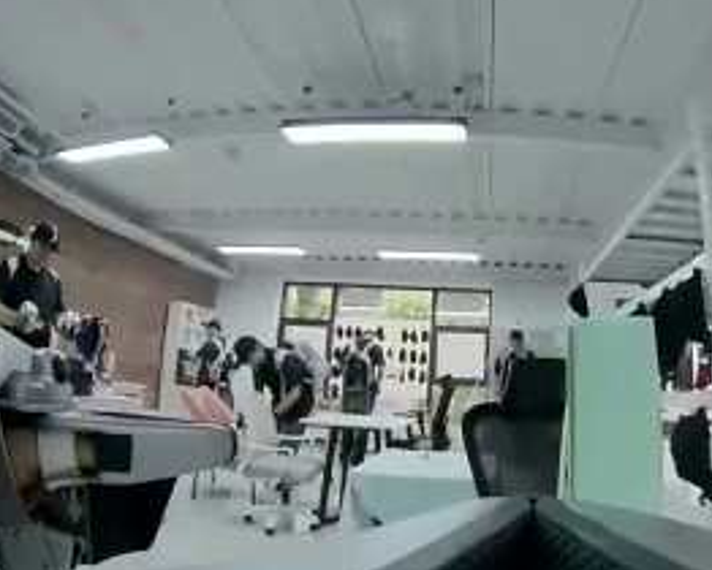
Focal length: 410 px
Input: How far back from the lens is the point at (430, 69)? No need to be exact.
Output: Its depth is about 2.40m.
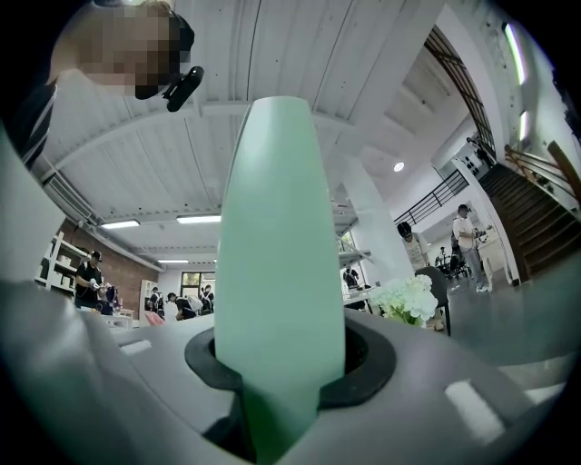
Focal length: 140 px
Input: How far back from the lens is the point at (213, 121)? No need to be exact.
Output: Its depth is about 1.20m.
